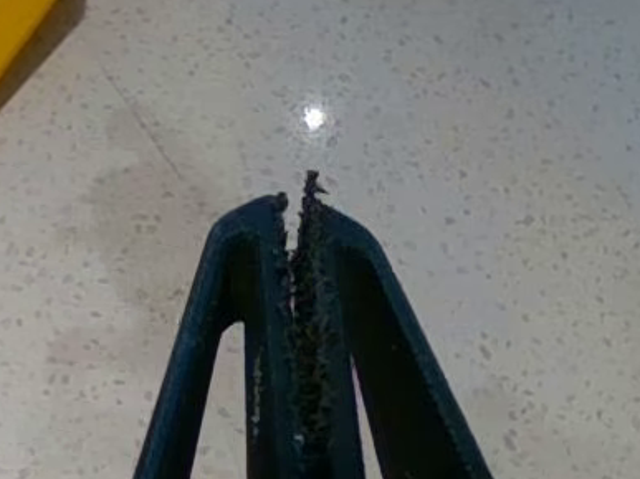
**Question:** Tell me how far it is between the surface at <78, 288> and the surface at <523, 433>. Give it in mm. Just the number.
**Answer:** 154

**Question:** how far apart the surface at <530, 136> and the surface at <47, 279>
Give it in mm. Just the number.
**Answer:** 190

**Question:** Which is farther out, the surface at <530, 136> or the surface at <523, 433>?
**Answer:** surface at <530, 136>

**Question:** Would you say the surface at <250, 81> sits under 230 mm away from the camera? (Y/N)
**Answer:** N

